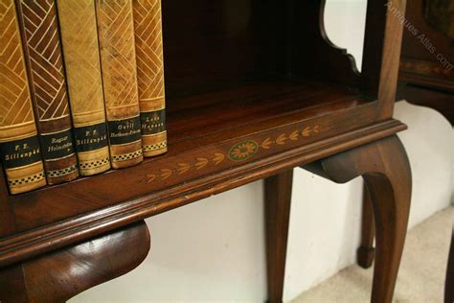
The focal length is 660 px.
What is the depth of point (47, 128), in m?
0.640
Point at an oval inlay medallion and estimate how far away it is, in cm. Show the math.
Location: (243, 151)
Endpoints: (229, 156), (258, 144)
Apparent size = sqrt((258 - 229)^2 + (156 - 144)^2) = 31 px
True size ≈ 3.7 cm
Depth = focal length * true size / apparent size = 660 * 3.7 / 31 = 78.8 cm
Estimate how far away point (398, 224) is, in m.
1.029
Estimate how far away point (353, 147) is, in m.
0.907
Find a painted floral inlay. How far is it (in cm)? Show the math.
Location: (234, 153)
Endpoints: (144, 180), (318, 128)
Apparent size = sqrt((318 - 144)^2 + (180 - 128)^2) = 182 px
True size ≈ 21.7 cm
Depth = focal length * true size / apparent size = 660 * 21.7 / 182 = 78.7 cm
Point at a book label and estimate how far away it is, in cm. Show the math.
Location: (91, 137)
Endpoints: (76, 143), (106, 132)
Apparent size = sqrt((106 - 76)^2 + (143 - 132)^2) = 32 px
True size ≈ 3.3 cm
Depth = focal length * true size / apparent size = 660 * 3.3 / 32 = 68.1 cm
